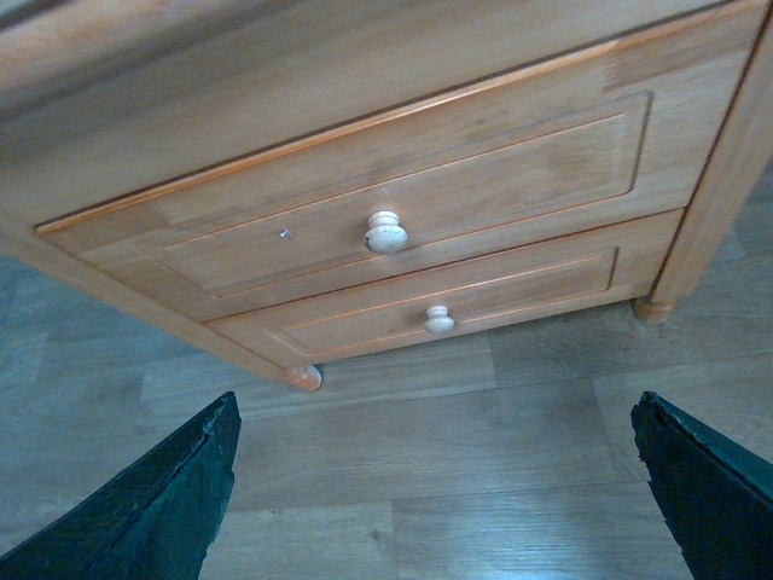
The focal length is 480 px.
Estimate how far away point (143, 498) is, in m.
0.07
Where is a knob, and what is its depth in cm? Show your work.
Position in the image: (384, 238)
Endpoints: (385, 212), (385, 253)
Span in the image = 253 - 212 = 41 px
True span ≈ 2.4 cm
Distance = focal length × true span / span in the image = 480 × 2.4 / 41 = 28.1 cm
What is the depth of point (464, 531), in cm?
50.2
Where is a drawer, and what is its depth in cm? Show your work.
Position in the image: (608, 265)
Endpoints: (249, 347), (667, 251)
Span in the image = √((667 - 249)² + (347 - 251)²) = 429 px
True span ≈ 36.3 cm
Distance = focal length × true span / span in the image = 480 × 36.3 / 429 = 40.6 cm
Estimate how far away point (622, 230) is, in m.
0.33
